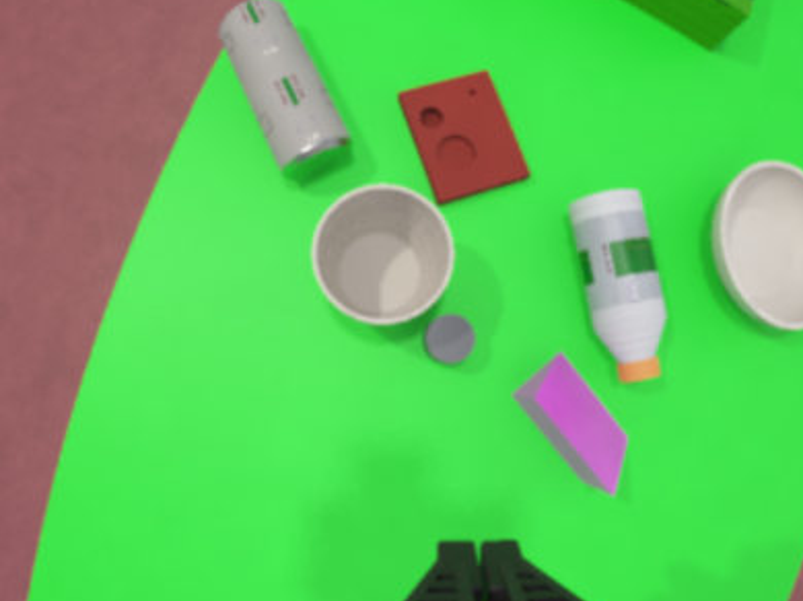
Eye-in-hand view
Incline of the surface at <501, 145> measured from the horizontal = 0 degrees
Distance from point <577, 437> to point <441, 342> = 107 millimetres
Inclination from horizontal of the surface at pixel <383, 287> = 0 degrees
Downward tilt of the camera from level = 82 degrees
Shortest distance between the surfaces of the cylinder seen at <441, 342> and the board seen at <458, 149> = 80 millimetres
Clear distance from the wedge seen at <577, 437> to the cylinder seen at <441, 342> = 45 millimetres
